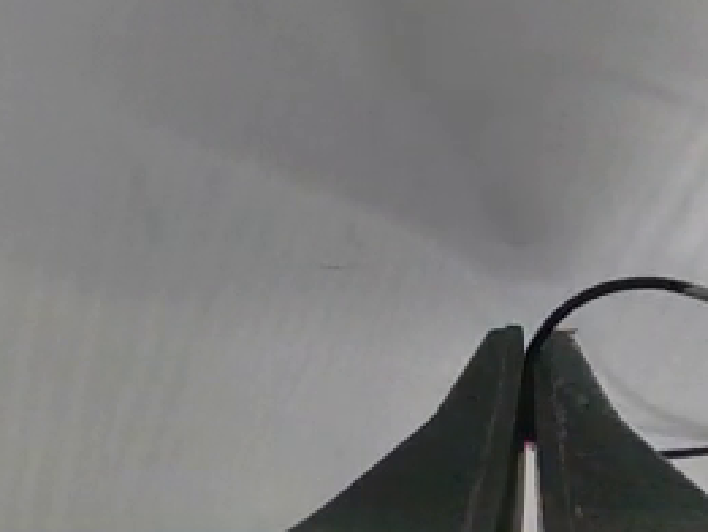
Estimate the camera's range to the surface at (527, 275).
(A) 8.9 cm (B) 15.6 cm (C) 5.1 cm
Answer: (B) 15.6 cm
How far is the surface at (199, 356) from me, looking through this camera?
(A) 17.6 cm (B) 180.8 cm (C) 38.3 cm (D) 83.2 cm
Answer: (A) 17.6 cm
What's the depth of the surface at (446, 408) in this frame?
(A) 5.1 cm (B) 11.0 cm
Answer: (B) 11.0 cm
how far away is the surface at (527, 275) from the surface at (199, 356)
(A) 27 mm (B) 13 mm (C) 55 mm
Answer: (C) 55 mm
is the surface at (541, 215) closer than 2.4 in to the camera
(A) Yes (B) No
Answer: (B) No
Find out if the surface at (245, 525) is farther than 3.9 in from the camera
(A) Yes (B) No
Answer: (A) Yes
